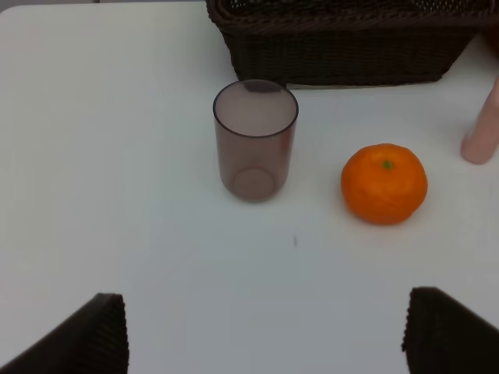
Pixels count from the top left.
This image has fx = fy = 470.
how big is the cup lengthwise
Maybe 11.2 cm.
Can I get the width of the cup?
6.4 cm or so.
The cup — depth?
The camera is 36.8 cm from the cup.
